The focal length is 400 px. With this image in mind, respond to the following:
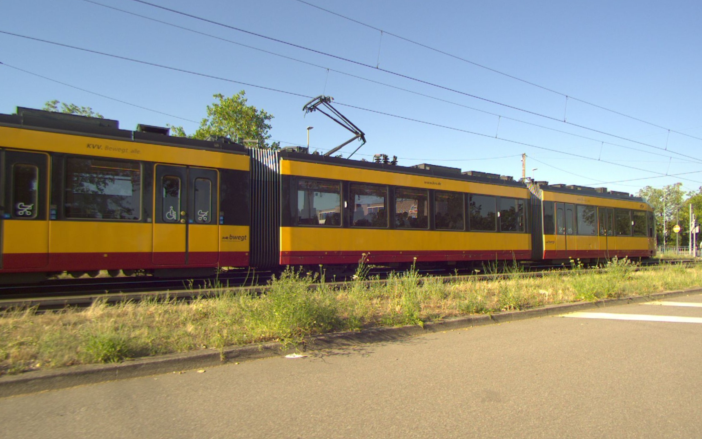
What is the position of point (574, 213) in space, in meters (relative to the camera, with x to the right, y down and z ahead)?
(10.54, -0.28, 19.33)

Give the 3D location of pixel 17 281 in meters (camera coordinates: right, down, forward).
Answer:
(-6.84, 1.23, 8.01)

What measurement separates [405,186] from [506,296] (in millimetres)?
6585

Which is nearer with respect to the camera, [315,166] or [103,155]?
[103,155]

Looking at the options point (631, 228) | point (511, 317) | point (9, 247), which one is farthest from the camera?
point (631, 228)

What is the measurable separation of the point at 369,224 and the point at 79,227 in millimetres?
7751

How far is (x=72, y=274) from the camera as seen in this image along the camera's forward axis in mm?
8506

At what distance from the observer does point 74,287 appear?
10.1 meters

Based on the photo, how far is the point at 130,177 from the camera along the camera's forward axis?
920cm

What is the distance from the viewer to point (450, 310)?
265 inches

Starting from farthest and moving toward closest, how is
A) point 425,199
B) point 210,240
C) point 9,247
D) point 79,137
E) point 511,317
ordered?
point 425,199 → point 210,240 → point 79,137 → point 9,247 → point 511,317

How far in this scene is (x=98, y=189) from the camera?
873cm

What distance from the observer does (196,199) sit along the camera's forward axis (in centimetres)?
1223

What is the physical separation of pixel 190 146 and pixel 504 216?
39.5 ft

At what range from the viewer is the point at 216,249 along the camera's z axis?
395 inches

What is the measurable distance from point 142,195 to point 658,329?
1031 cm

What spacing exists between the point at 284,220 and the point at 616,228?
18.4m

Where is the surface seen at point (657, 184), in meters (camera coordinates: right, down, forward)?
(52.61, -5.69, 70.98)

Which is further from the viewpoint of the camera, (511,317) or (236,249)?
(236,249)

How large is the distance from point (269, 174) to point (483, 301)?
657 cm

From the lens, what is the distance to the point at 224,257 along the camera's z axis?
10184 millimetres

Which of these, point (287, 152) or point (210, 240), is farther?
point (287, 152)

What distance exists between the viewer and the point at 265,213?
1070 centimetres
